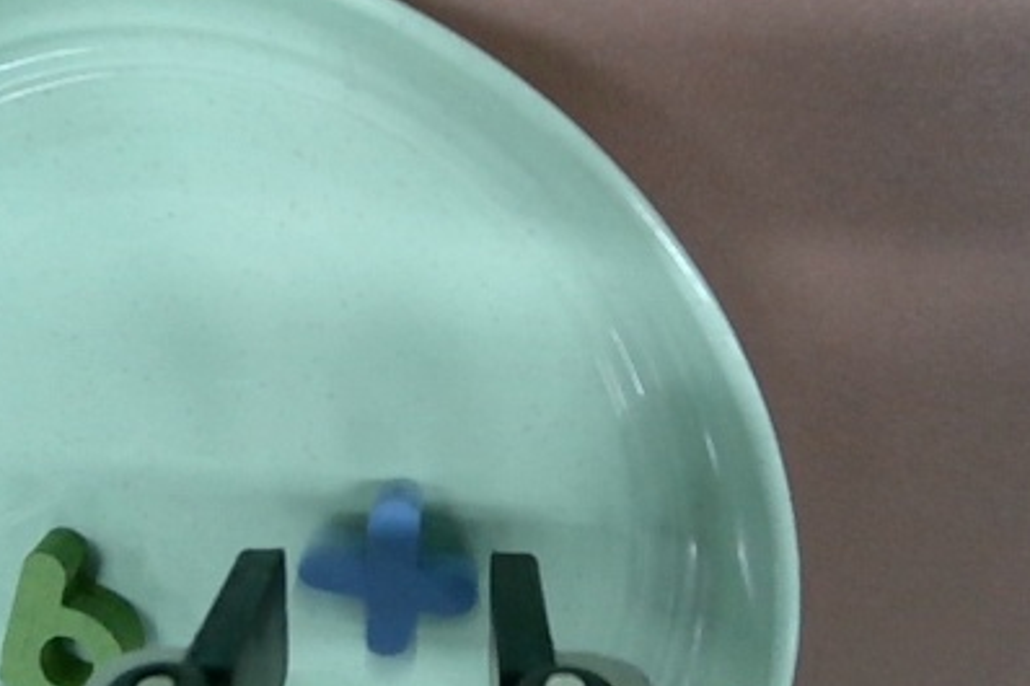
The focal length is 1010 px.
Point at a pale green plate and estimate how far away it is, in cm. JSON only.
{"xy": [135, 236], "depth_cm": 16.4}
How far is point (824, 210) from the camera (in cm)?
15.1
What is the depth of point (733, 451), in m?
0.138
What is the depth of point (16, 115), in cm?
16.0
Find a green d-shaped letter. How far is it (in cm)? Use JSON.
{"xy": [71, 625], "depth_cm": 17.8}
